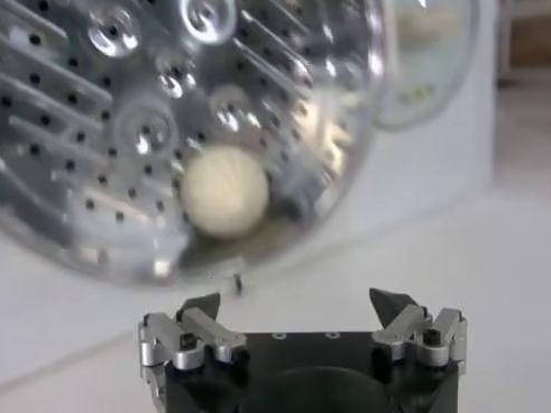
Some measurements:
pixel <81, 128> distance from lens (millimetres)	276
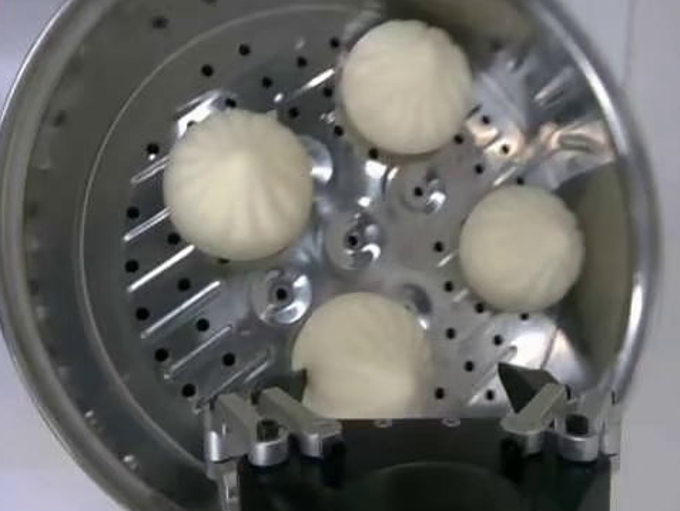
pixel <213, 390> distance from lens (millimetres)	249
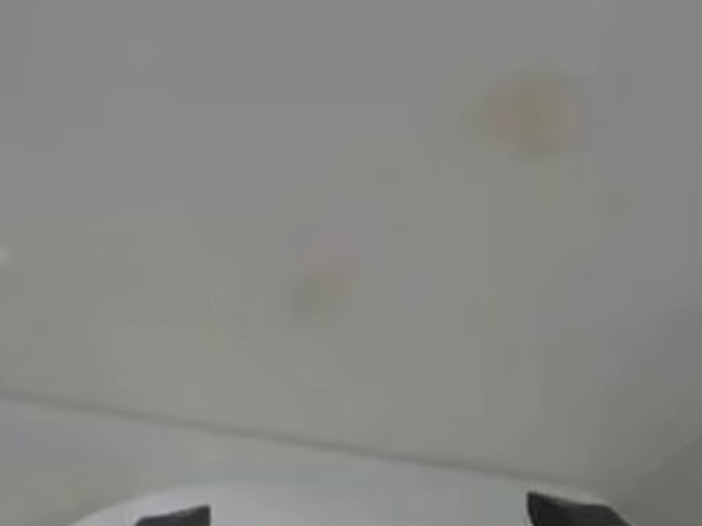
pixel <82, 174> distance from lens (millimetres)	701
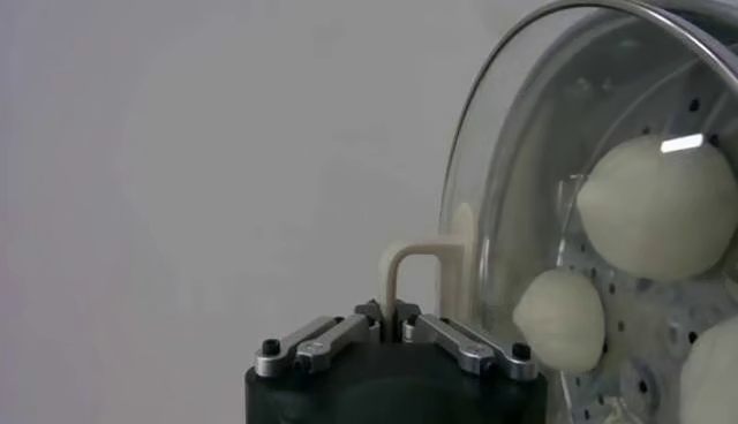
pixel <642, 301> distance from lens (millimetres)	224
